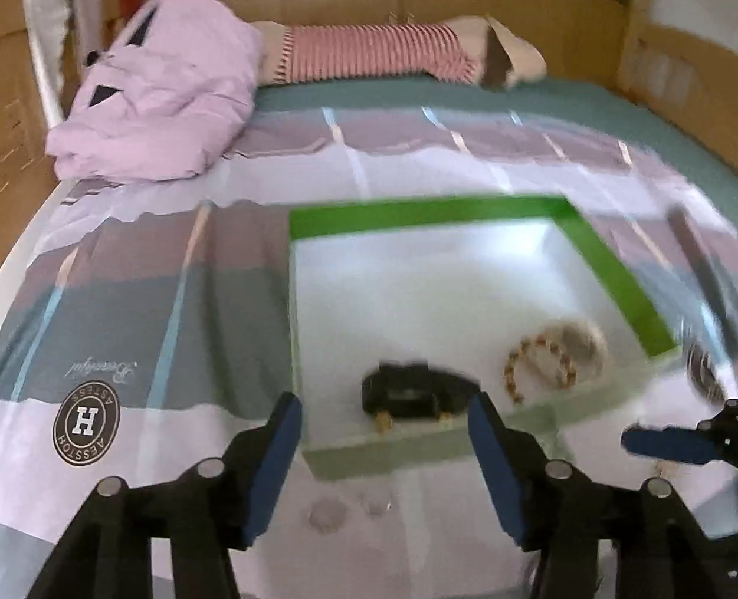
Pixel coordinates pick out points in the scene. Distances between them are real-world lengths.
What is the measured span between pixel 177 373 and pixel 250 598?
0.18m

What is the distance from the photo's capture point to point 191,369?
10.38 inches

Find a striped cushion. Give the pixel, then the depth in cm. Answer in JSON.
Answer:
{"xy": [378, 53], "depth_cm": 81.4}

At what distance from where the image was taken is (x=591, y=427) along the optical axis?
0.752ft

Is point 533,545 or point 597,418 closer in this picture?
point 533,545

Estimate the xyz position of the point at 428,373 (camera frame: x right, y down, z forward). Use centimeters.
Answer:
(3.6, 4.5, 21.8)

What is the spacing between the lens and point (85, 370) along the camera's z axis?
10.10 inches

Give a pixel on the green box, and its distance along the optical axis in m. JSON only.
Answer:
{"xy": [431, 210], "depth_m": 0.311}

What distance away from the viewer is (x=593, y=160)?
54.9 cm

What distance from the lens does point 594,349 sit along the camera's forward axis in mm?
240

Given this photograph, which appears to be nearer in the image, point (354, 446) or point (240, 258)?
point (354, 446)

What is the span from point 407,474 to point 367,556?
6.1cm

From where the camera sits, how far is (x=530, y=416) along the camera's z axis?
18.8 centimetres

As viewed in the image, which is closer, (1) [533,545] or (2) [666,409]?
(1) [533,545]

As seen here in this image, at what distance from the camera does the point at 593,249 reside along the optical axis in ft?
0.94

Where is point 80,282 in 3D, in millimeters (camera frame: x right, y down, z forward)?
(-339, -22, 327)

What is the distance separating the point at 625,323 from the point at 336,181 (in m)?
0.37

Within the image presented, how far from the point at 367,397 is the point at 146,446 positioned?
0.568 feet

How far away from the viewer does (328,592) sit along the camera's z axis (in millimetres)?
162
